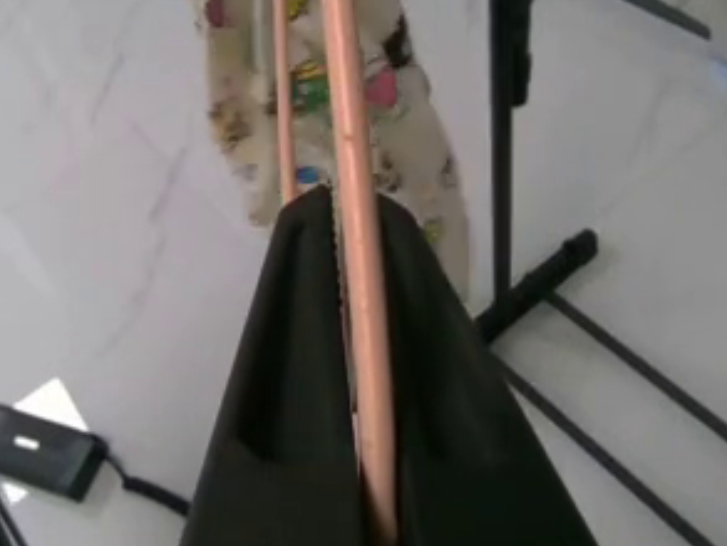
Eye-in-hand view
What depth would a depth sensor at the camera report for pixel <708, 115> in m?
1.47m.

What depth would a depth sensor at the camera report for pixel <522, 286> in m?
1.27m.

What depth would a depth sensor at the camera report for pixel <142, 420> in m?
1.24m.

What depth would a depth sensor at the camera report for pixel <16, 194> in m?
1.57m.

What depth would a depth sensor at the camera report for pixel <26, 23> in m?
1.91m.

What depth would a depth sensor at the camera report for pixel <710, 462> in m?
1.13m.

